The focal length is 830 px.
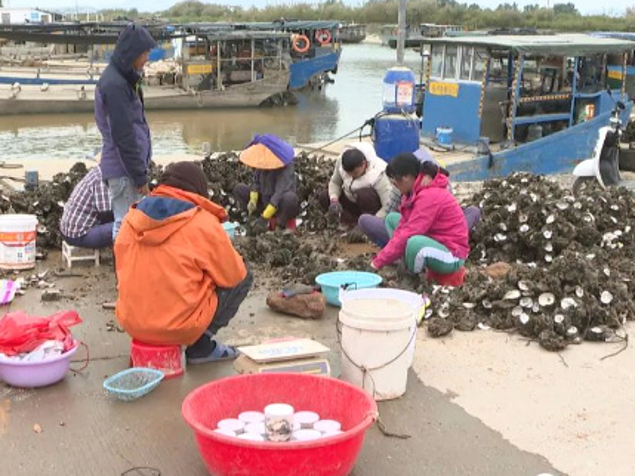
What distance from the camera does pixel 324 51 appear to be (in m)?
35.4

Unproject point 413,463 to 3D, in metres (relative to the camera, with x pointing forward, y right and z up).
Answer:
(3.30, 0.38, -0.90)

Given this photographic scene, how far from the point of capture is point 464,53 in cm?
1199

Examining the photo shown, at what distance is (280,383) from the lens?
3.42 meters

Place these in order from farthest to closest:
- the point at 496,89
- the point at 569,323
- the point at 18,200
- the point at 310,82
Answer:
the point at 310,82, the point at 496,89, the point at 18,200, the point at 569,323

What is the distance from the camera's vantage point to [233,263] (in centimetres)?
384

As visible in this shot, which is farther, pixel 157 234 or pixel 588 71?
pixel 588 71

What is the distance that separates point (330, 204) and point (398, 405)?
335 cm

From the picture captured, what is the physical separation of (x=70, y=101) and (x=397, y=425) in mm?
26272

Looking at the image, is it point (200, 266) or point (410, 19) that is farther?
point (410, 19)

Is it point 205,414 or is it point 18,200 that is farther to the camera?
point 18,200

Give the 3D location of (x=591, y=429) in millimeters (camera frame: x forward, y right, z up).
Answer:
(3638, 1191, -835)

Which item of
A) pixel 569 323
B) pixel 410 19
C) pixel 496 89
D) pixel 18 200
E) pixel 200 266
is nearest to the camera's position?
pixel 200 266

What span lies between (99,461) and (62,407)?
1.85ft

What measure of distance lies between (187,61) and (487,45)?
20364 millimetres

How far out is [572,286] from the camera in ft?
16.1

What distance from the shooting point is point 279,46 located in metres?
30.9

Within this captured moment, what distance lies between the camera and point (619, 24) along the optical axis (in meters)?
55.4

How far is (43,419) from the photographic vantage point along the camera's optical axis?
3.57 metres

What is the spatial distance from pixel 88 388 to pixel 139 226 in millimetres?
851

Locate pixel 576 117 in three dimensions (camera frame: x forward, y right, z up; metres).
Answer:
(12.50, 3.88, 1.81)

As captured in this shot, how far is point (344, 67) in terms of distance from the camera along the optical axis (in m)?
49.7

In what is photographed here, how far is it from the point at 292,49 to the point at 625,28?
27.2 meters
